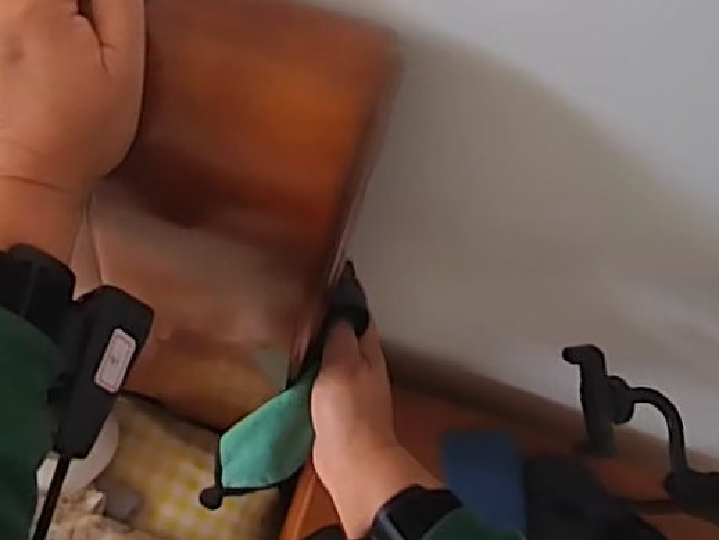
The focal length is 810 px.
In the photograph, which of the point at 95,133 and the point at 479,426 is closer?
the point at 95,133

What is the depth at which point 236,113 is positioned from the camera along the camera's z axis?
1.119 feet

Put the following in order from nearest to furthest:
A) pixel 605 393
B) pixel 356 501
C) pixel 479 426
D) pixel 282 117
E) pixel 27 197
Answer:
pixel 27 197 → pixel 282 117 → pixel 356 501 → pixel 605 393 → pixel 479 426

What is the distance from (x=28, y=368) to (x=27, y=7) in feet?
0.436

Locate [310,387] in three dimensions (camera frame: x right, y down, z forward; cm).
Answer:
(-3.2, 7.3, 52.5)

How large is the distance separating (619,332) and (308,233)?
0.441 meters

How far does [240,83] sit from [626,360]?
50.7cm

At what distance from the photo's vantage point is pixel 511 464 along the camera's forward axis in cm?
80.9

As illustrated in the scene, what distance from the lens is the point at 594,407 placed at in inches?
22.56

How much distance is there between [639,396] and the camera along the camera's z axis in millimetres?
580

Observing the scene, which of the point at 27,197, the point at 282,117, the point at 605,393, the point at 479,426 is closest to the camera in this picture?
the point at 27,197

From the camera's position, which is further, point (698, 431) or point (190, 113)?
point (698, 431)

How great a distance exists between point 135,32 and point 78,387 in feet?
0.474

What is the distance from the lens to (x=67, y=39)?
300 millimetres

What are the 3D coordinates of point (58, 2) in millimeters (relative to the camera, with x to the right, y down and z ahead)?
(-116, -103, 300)

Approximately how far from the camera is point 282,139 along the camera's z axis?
34.2cm

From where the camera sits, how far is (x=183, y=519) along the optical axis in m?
0.789

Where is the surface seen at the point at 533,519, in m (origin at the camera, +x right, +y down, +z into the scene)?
(0.166, 0.235, 0.810)

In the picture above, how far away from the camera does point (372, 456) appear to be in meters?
0.490

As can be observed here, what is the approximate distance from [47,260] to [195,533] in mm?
545

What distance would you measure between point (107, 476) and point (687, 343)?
1.712ft

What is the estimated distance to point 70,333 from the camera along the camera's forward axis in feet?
1.054

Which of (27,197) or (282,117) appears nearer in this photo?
(27,197)
